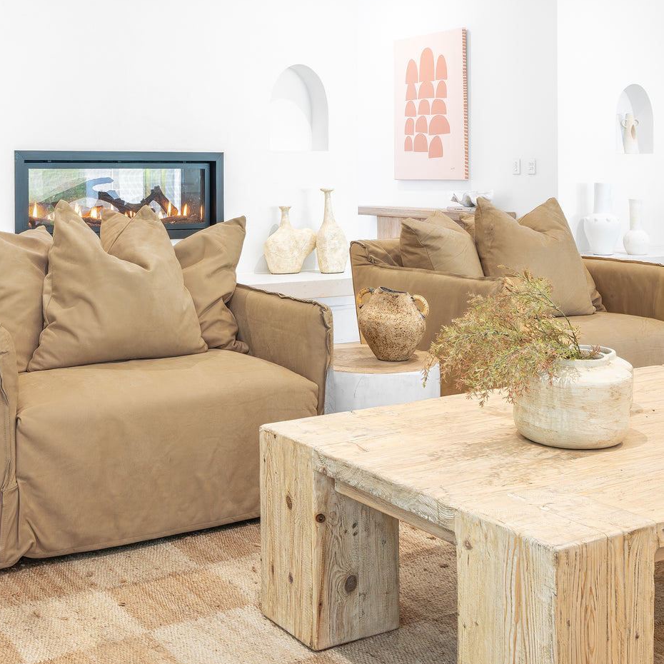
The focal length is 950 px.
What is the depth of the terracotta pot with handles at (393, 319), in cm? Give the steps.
Opposite edges: (385, 287), (385, 360)
Physical size ~ 22.9 cm
Size in the image = 360 - 287 = 73 px
Distance = focal length * physical size / size in the image = 950 * 22.9 / 73 = 298.0 cm
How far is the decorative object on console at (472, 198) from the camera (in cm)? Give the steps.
Opposite edges: (450, 200), (492, 198)
Physical size ~ 30.4 cm
Size in the image = sqrt((492 - 450)**2 + (200 - 198)**2) = 42 px
Distance = focal length * physical size / size in the image = 950 * 30.4 / 42 = 687.6 cm
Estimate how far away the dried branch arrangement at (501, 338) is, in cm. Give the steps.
Opposite edges: (424, 378), (554, 302)
Physical size ~ 29.5 cm
Size in the image = sqrt((554 - 424)**2 + (378 - 302)**2) = 151 px
Distance = focal length * physical size / size in the image = 950 * 29.5 / 151 = 185.6 cm
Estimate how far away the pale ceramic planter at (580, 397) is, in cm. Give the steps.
Opposite edges: (513, 404), (631, 404)
Physical size ~ 22.9 cm
Size in the image = 631 - 513 = 118 px
Distance = focal length * physical size / size in the image = 950 * 22.9 / 118 = 184.4 cm
